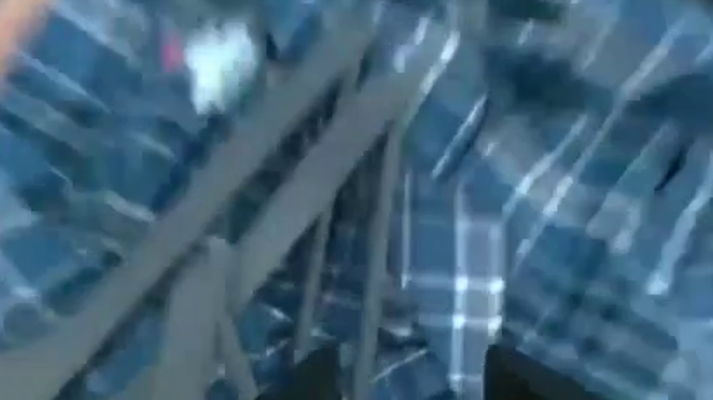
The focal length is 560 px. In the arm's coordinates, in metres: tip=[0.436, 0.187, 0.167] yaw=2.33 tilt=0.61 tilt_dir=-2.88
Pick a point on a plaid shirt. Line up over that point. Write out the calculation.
Plaid shirt: pixel (658, 265)
Where the gripper would land: (286, 378)
Offset right in the image ≈ 0.192 m
Offset up in the image ≈ 0.057 m
Image right, in the arm's axes = (cos(yaw), sin(yaw)) = (cos(2.33), sin(2.33)) = (-0.688, 0.725)
Image up, in the arm's axes = (-sin(yaw), cos(yaw)) = (-0.725, -0.688)
Move = offset right × image right + offset up × image up = 0.192 × (-0.688, 0.725) + 0.057 × (-0.725, -0.688) = (-0.173, 0.100) m
New position = tip + move = (0.436, 0.187) + (-0.173, 0.100) = (0.263, 0.287) m
Distance to move = √((-0.173)² + 0.100²) = 0.200 m
Lined up before moving (within 0.02 m)? 0.200 ≥ 0.02, so no
